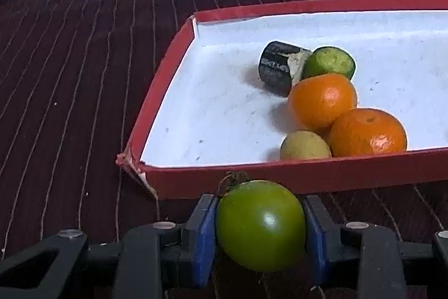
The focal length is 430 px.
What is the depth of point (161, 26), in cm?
44.5
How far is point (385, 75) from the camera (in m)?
0.318
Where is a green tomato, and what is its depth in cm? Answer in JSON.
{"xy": [259, 216], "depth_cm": 13.0}
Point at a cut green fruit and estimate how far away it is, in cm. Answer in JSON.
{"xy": [328, 59], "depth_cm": 28.7}
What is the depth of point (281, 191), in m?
0.139
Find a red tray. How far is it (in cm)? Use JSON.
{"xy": [208, 121], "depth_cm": 29.6}
